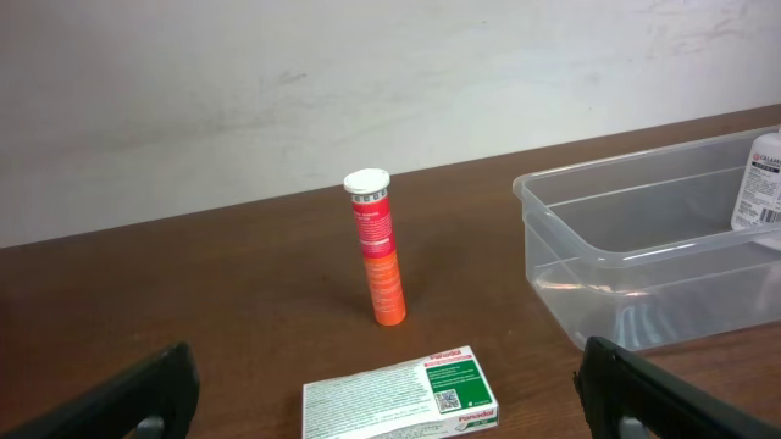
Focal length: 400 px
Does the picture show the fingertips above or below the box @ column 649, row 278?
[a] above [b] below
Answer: [b]
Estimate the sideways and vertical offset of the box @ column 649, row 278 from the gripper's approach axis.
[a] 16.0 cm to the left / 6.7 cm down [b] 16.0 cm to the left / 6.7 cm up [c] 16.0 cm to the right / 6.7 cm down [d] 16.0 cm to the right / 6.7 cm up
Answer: [c]
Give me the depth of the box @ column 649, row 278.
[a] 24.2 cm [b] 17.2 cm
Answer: [a]
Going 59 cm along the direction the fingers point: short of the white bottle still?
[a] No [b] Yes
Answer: [a]
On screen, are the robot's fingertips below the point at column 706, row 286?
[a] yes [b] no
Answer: [a]
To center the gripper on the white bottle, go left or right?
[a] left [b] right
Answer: [b]
